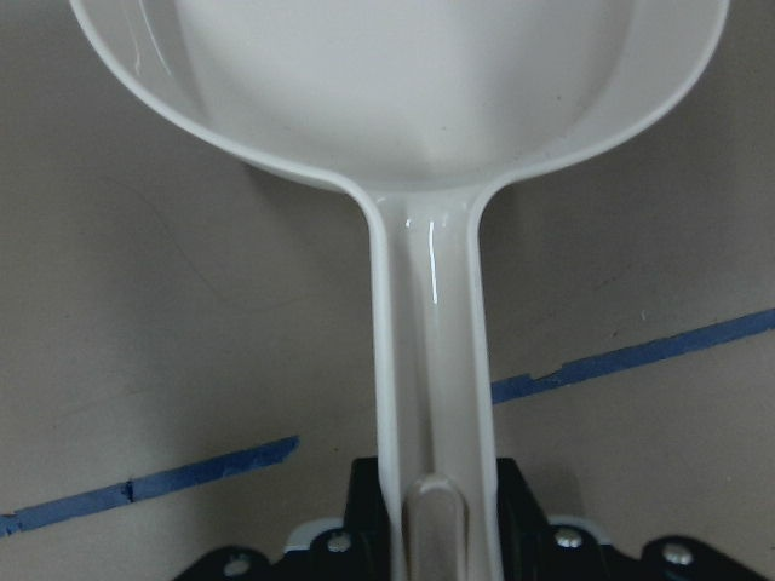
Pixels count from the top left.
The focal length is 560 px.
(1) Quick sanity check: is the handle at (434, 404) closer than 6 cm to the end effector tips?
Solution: Yep
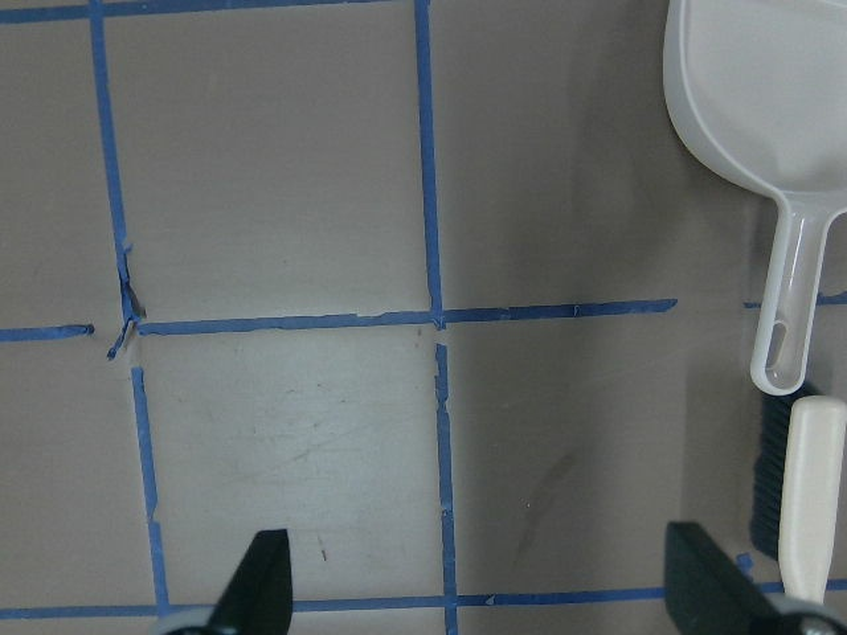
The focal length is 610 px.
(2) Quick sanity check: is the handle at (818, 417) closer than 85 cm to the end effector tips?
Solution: Yep
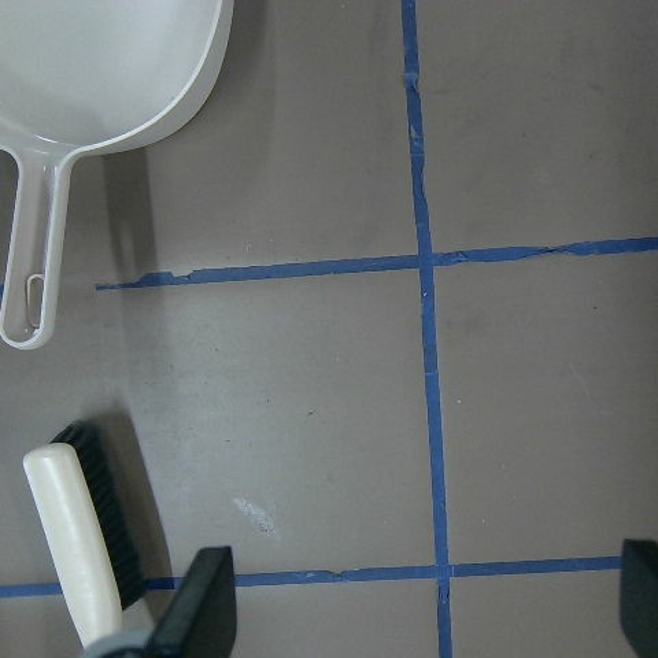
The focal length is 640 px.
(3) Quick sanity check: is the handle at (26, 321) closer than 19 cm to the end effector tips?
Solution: Nope
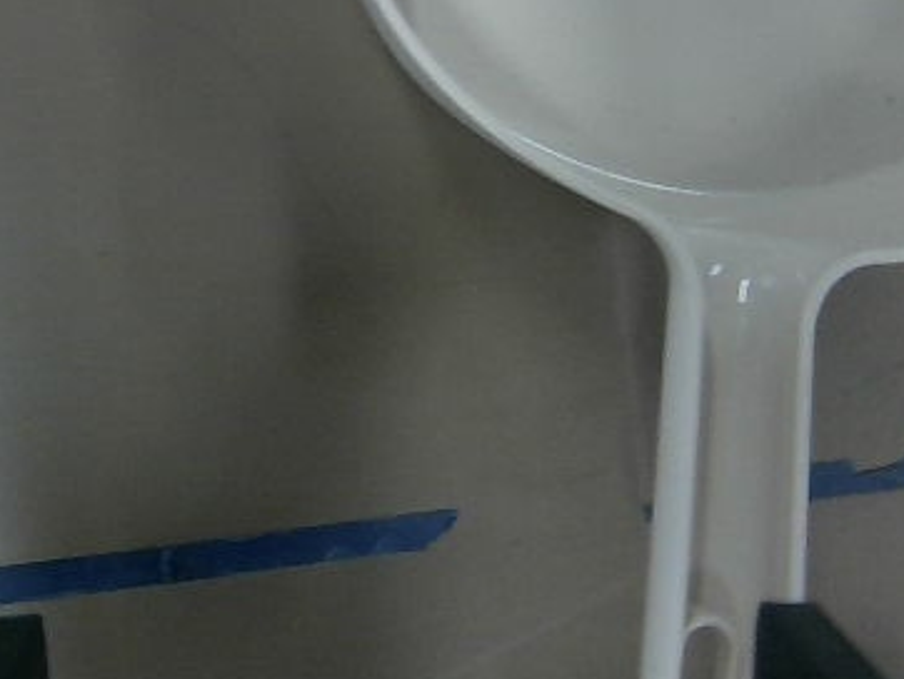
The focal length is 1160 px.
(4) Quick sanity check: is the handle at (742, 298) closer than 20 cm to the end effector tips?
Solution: Yep
